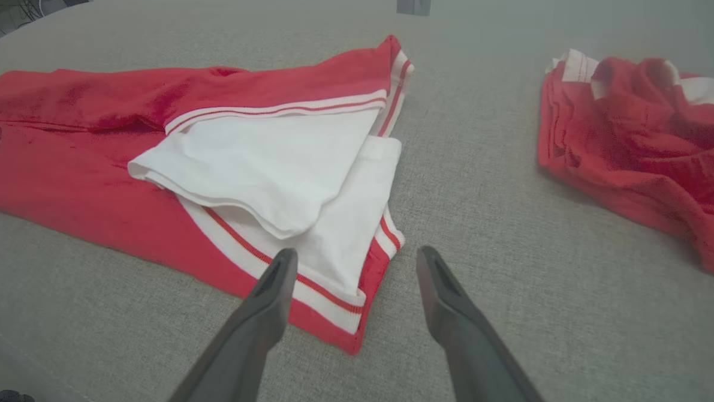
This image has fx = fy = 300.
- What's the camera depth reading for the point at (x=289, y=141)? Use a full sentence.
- As far as I can tell, the point at (x=289, y=141) is 19.1 cm from the camera.
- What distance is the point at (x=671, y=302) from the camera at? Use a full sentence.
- In camera coordinates, the point at (x=671, y=302) has a depth of 13.8 cm.
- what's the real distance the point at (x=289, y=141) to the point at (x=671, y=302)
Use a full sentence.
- Between the point at (x=289, y=141) and the point at (x=671, y=302), the distance is 22.1 cm.
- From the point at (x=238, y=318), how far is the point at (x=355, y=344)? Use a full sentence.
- The actual distance between the point at (x=238, y=318) and the point at (x=355, y=344) is close to 7.4 cm.
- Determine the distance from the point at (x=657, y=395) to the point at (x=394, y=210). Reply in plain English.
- Straight-line distance, the point at (x=657, y=395) to the point at (x=394, y=210): 14.3 cm.
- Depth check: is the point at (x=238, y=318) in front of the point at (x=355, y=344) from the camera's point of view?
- yes
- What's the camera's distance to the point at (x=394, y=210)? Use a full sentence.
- The scene depth at the point at (x=394, y=210) is 17.8 cm.
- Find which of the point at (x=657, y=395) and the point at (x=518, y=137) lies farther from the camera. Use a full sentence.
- In this photo, of the point at (x=657, y=395) and the point at (x=518, y=137), the more distant one is the point at (x=518, y=137).
